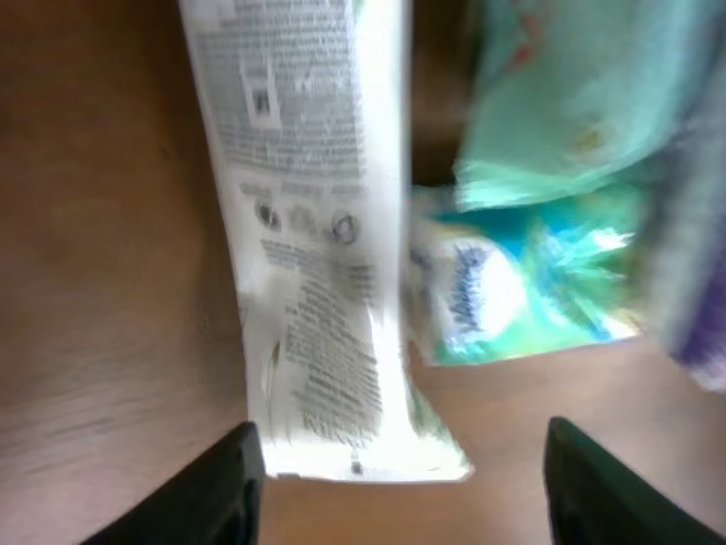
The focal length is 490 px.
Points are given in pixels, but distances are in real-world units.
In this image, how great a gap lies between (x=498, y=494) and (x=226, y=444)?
0.622ft

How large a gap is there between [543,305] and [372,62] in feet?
0.288

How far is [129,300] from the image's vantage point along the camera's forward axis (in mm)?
169

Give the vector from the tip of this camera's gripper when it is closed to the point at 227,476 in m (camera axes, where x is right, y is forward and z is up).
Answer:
(-0.029, -0.016, 0.002)

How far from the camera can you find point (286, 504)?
219 mm

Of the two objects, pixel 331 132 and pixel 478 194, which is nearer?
pixel 331 132

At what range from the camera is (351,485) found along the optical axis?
218 mm

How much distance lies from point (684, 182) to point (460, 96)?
0.234 ft

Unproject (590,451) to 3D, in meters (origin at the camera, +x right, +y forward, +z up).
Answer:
(0.037, 0.077, -0.030)

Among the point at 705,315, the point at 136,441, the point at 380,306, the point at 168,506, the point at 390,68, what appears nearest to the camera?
the point at 168,506

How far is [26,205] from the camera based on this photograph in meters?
0.153

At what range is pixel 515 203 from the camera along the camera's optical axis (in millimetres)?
132

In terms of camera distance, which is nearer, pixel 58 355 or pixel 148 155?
pixel 148 155

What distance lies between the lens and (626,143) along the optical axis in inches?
4.49

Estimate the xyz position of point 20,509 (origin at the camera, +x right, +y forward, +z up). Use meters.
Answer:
(-0.134, 0.204, -0.093)

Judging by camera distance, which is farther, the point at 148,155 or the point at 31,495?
the point at 31,495

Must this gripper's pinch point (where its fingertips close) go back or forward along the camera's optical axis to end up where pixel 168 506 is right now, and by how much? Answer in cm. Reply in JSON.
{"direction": "back", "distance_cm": 2.8}

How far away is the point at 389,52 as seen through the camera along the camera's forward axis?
88 millimetres

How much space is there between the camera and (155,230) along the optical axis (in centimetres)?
15.9

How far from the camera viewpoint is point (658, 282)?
0.486 feet

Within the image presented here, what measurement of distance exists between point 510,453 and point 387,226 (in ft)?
0.526

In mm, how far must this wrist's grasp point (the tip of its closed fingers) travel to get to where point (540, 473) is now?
167

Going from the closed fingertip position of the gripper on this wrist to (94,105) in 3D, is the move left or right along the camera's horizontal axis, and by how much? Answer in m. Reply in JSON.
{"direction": "left", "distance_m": 0.082}

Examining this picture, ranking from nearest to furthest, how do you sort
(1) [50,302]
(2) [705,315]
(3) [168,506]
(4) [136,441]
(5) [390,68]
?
(3) [168,506]
(5) [390,68]
(2) [705,315]
(1) [50,302]
(4) [136,441]

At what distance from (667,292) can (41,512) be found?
24.8cm

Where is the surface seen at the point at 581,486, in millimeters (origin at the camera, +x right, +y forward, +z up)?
(33, 72, -33)

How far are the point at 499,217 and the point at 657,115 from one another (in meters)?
0.046
